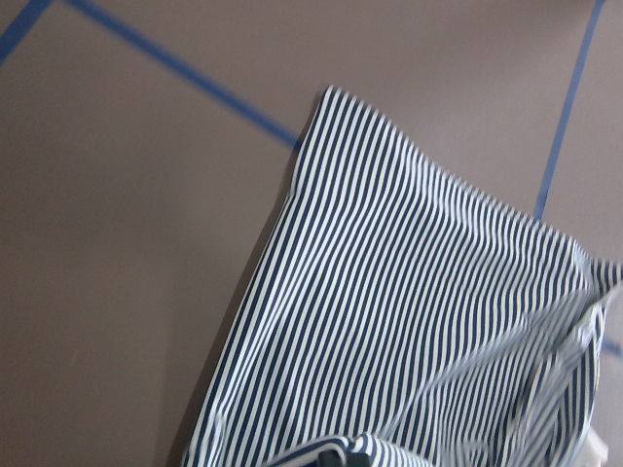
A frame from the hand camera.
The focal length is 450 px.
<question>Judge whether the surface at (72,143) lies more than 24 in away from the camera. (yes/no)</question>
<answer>no</answer>
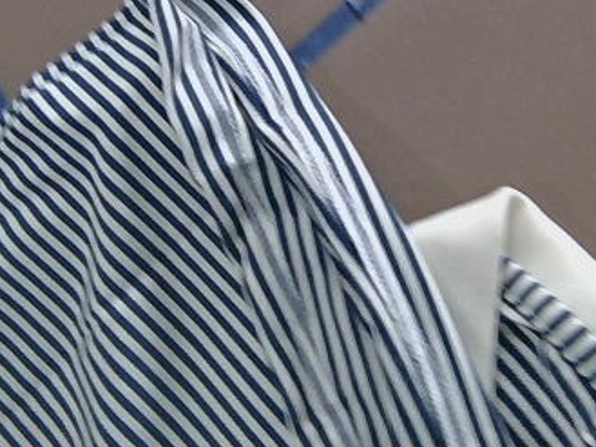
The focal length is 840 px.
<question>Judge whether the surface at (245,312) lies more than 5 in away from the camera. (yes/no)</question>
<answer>yes</answer>
